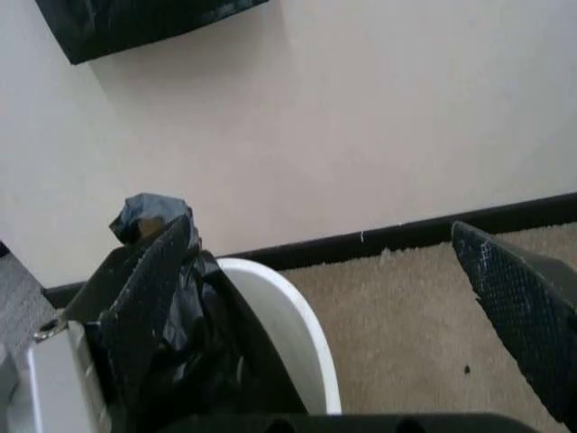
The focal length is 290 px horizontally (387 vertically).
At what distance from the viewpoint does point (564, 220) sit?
545 mm

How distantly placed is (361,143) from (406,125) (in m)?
0.073

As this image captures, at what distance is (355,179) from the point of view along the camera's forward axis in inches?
20.84

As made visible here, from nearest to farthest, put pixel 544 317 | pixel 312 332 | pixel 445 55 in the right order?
pixel 544 317
pixel 312 332
pixel 445 55

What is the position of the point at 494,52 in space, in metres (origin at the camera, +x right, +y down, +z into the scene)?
(0.296, -0.174, 0.406)

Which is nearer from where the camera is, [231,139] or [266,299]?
[266,299]

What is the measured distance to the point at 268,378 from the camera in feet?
1.109

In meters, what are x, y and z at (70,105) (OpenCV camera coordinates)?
(-0.352, -0.139, 0.482)

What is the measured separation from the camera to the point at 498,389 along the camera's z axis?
0.430m

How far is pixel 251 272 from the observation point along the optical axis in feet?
0.999

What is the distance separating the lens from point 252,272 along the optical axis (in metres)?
0.304

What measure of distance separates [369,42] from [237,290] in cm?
30.9

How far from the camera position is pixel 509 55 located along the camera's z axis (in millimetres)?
407

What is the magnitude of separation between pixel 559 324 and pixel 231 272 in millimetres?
279

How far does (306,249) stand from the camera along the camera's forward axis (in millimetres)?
622

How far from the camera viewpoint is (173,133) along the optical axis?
0.502 metres

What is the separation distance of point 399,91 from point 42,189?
673 millimetres

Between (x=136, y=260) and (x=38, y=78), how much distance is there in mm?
535

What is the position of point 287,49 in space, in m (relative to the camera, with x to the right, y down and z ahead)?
(0.005, -0.181, 0.419)

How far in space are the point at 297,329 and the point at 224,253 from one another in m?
0.393

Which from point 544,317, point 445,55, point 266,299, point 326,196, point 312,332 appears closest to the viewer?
point 544,317

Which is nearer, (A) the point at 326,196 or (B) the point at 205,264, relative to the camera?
(B) the point at 205,264
